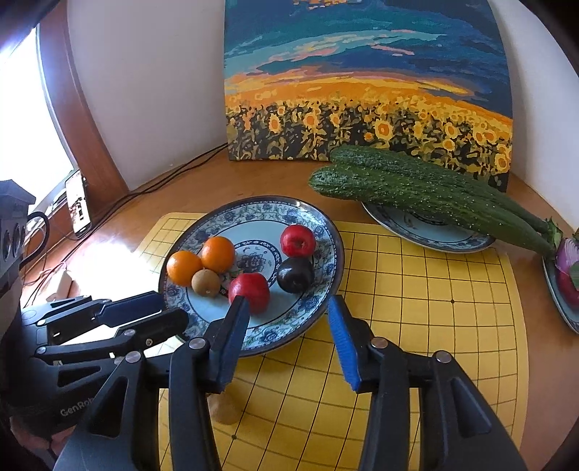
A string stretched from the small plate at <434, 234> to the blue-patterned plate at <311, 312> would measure 14 cm.
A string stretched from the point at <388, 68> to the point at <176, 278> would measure 37 cm.
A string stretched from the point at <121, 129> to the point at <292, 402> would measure 56 cm.
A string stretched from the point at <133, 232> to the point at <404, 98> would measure 46 cm.
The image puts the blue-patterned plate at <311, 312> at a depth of 15 cm.
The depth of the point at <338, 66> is 24 cm.
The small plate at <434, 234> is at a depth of 18 cm.
